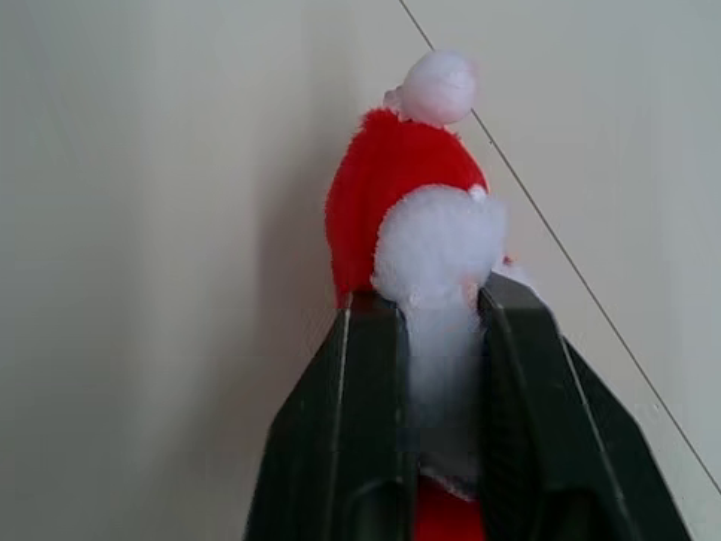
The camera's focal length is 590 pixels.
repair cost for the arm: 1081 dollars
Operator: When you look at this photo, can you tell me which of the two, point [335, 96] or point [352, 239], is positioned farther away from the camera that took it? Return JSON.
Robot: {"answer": "point [335, 96]"}
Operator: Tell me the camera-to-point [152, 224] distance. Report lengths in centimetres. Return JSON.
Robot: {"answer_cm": 12.9}
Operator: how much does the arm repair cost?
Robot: the arm repair costs 1081 dollars.
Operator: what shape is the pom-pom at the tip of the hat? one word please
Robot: round
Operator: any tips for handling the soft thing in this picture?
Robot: grip it gently but firmly around the body, since it's soft and will squash, and avoid tugging on the fluffy bits.
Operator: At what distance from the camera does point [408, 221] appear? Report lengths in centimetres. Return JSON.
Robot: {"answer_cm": 8.2}
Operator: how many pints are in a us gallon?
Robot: 8 pints
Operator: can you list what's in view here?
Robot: there's a red and white santa plush held between two dark gripper fingers, with a pale surface behind it that has a thin dark line.
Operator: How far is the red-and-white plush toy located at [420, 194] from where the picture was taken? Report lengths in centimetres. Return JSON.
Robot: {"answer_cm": 8.6}
